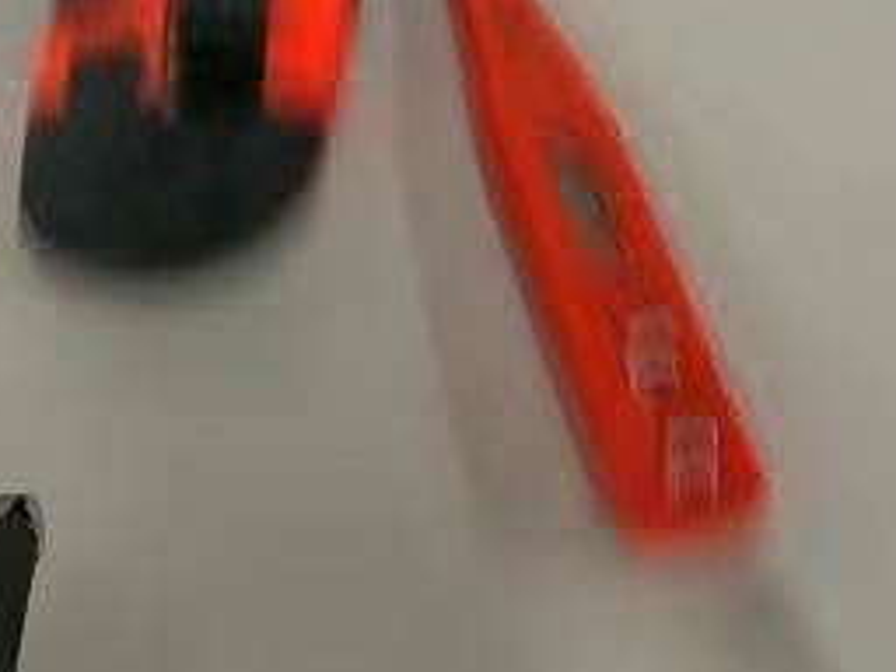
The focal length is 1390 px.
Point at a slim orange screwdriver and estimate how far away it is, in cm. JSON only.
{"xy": [659, 428], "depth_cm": 15.0}
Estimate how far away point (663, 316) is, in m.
0.155
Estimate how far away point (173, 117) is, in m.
0.156
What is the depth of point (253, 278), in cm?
15.5
